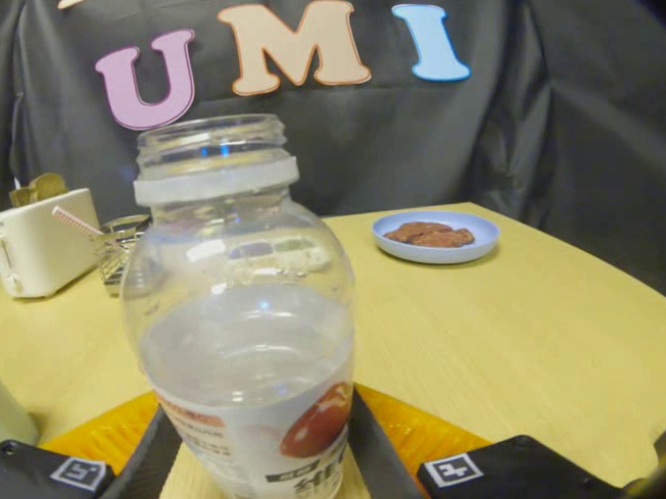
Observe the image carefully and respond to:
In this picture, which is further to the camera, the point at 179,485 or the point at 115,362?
the point at 115,362

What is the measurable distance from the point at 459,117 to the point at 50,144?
1122 mm

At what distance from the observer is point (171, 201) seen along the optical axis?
2.83 inches

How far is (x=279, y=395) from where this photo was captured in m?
0.074

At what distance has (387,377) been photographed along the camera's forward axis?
22.0cm

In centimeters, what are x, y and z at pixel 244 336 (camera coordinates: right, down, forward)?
(-2.0, 2.3, 7.4)

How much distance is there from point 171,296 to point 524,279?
14.81 inches

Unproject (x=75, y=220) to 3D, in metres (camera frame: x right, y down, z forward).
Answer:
(-0.316, -0.045, 0.325)

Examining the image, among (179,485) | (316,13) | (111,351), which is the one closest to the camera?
(179,485)

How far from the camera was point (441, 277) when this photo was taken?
0.366 m

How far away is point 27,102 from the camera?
0.610m

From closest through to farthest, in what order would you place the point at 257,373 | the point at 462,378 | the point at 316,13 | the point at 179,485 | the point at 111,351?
the point at 257,373 → the point at 179,485 → the point at 462,378 → the point at 111,351 → the point at 316,13

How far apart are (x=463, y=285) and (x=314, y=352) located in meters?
0.301

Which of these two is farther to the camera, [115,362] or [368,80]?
[368,80]

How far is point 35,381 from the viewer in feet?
0.621

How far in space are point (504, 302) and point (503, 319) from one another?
0.033 meters

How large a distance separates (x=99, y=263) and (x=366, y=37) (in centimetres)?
79.6

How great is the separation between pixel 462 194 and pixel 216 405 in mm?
796

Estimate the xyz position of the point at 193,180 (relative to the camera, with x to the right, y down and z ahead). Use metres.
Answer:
(-0.032, -0.019, 0.072)

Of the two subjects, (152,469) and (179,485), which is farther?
(179,485)

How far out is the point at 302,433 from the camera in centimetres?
8.2

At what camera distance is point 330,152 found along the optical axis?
0.746 meters

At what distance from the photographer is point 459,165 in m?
0.735
